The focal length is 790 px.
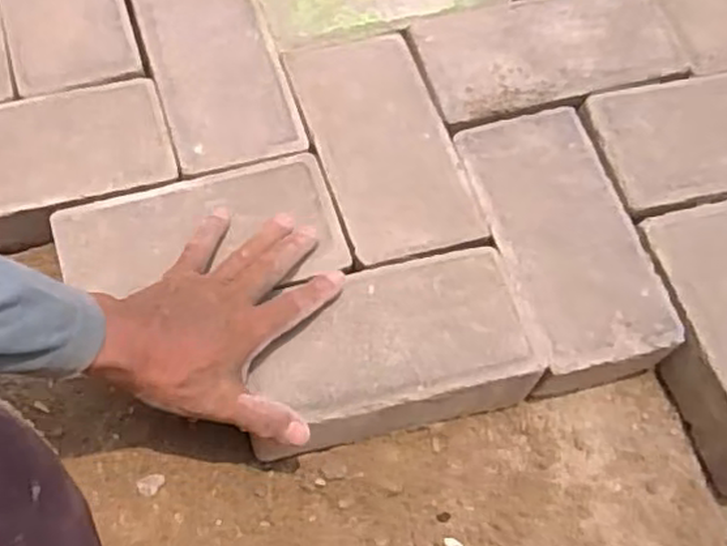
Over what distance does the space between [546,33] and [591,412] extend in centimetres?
31.2

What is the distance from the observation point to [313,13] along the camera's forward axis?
27.59 inches

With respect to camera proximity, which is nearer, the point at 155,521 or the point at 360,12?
the point at 155,521

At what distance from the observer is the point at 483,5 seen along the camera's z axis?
2.343 ft

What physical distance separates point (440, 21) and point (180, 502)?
1.471ft

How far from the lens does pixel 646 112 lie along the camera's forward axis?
681 mm

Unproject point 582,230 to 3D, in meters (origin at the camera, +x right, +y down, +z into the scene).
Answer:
(0.158, -0.028, 0.630)

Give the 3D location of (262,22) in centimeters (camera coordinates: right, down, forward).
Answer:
(-9.0, -20.9, 68.7)

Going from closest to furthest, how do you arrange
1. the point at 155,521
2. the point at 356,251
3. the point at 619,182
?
the point at 155,521
the point at 356,251
the point at 619,182

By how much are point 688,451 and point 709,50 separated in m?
0.329

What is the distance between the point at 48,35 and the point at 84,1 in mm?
44

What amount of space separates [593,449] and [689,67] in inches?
12.65

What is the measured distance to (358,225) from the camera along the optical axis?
0.604 m

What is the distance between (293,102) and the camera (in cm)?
64.8

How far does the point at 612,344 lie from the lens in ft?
1.938

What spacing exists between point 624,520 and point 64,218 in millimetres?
473

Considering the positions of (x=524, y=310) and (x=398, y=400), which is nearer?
(x=398, y=400)

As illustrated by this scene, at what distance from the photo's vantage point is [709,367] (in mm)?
600

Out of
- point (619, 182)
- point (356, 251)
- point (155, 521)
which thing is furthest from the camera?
point (619, 182)

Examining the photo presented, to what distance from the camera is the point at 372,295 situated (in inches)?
22.73

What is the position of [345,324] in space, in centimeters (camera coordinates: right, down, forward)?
(-1.5, 3.8, 56.0)

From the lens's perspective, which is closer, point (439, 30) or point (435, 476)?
point (435, 476)

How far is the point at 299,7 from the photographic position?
2.302ft
